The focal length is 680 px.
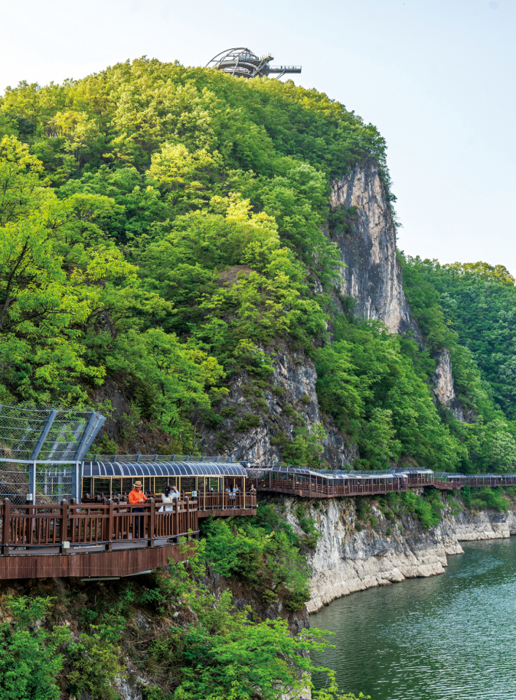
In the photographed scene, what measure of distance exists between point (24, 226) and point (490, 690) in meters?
26.5

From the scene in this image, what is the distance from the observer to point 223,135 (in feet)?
251

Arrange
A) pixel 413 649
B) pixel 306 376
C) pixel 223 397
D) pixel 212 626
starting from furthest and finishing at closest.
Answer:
pixel 306 376 > pixel 223 397 > pixel 413 649 > pixel 212 626

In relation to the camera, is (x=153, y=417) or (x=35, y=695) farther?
(x=153, y=417)

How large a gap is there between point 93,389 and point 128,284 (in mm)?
6107

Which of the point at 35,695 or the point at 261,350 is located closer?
the point at 35,695

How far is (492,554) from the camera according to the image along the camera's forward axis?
65595 mm

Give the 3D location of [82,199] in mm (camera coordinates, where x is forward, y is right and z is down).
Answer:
(40074, -10405, -8933)

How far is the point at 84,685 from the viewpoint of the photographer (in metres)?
12.8

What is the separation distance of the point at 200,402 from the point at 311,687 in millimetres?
21180

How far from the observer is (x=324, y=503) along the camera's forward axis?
47579mm

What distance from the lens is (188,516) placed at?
19.4 m

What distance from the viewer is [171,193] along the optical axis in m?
65.0

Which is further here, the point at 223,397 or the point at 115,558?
the point at 223,397

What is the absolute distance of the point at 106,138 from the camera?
74689 mm

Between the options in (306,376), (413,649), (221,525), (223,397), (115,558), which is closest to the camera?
(115,558)

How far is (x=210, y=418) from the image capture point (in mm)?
44267

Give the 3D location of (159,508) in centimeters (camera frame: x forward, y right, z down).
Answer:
(1887, -274, 442)

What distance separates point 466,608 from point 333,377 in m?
23.1

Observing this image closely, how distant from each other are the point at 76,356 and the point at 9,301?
3.74m

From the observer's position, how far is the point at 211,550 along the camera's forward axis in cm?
2504

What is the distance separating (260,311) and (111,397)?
66.4 feet

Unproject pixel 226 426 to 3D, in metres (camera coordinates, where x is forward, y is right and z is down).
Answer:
(45.20, -2.07, 5.12)
